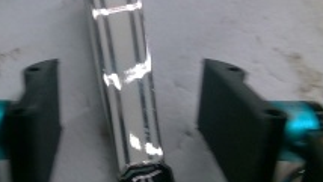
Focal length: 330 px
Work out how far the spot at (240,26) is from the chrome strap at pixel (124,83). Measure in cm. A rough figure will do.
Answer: 6 centimeters
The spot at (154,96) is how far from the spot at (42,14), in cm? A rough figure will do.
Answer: 6 centimeters
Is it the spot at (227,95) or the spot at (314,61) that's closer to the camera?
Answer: the spot at (227,95)
